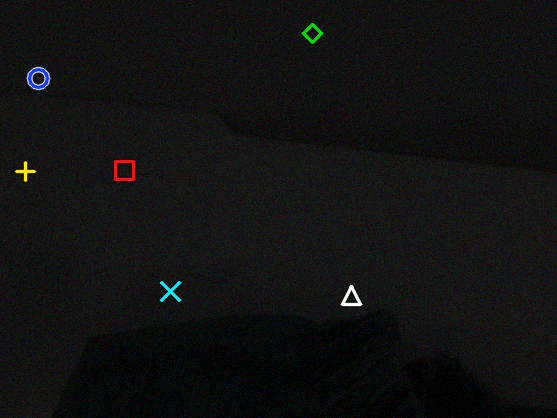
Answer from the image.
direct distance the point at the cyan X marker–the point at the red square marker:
0.165 m
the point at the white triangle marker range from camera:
0.329 m
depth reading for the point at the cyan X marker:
0.386 m
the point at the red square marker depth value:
0.509 m
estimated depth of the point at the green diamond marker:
0.375 m
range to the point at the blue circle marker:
0.634 m
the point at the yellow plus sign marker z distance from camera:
0.573 m
